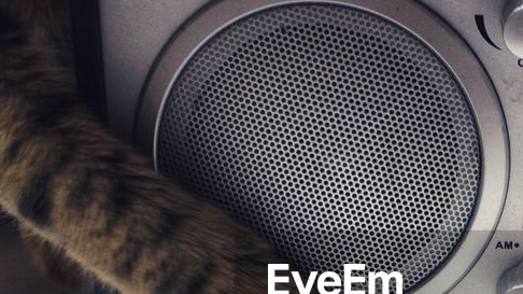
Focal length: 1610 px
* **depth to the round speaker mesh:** 391 mm.
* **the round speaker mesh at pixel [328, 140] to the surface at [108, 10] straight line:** 61 mm.
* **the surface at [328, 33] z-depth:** 383 mm.
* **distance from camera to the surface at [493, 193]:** 396 mm.
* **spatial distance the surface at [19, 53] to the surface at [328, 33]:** 83 mm.
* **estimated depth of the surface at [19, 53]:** 406 mm.
